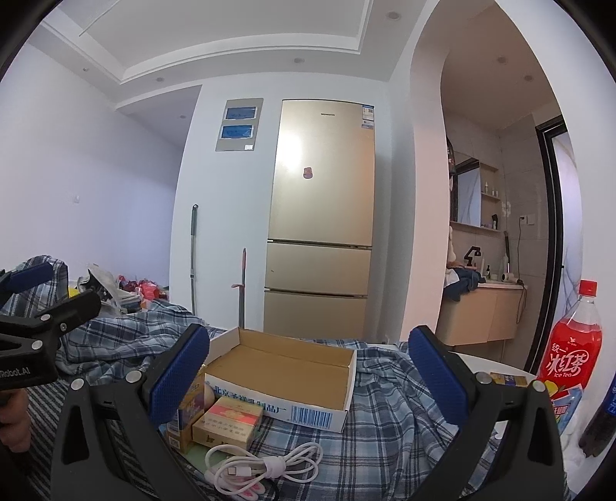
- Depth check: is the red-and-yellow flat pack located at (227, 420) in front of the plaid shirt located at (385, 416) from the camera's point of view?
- yes
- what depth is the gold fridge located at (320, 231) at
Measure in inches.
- 45.0 in
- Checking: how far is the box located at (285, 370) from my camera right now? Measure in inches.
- 14.5 in
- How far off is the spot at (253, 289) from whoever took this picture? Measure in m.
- 1.677 m
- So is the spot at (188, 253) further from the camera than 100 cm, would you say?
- yes
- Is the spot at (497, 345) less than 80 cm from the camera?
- no
